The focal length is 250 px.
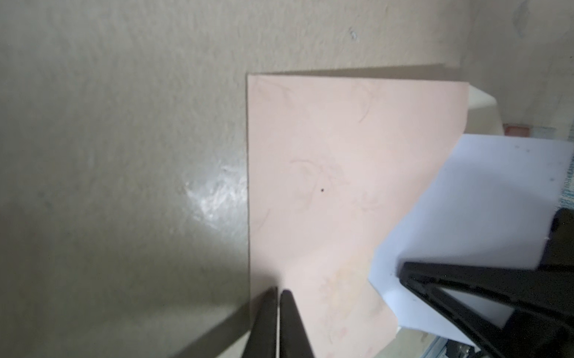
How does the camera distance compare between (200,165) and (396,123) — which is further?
(396,123)

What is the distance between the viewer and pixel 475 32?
0.128 meters

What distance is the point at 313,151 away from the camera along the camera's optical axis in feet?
0.279

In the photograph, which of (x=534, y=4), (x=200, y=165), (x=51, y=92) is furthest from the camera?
(x=534, y=4)

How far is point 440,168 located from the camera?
5.67 inches

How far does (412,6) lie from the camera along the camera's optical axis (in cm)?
9.4

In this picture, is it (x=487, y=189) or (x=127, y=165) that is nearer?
(x=127, y=165)

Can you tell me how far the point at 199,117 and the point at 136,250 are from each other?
0.035 m

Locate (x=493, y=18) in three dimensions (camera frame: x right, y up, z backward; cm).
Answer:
(11.2, 8.2, -13.5)

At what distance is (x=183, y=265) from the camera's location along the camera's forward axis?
0.071 meters

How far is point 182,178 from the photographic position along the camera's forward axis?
0.063 metres

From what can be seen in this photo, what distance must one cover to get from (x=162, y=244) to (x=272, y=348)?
41mm

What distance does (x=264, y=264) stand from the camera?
3.47 inches

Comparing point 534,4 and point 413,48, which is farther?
point 534,4

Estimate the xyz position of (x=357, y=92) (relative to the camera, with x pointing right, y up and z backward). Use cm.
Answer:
(2.5, 3.0, -8.9)

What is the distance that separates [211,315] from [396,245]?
105 mm

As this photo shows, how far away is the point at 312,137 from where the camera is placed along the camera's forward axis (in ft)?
0.273

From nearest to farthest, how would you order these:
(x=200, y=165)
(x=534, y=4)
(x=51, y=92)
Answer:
(x=51, y=92), (x=200, y=165), (x=534, y=4)

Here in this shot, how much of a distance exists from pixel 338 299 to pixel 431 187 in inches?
3.07

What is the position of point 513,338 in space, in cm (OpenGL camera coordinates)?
(11.5, -7.5, -13.6)

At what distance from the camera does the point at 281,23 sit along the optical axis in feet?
0.216

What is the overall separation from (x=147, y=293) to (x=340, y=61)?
0.087 metres
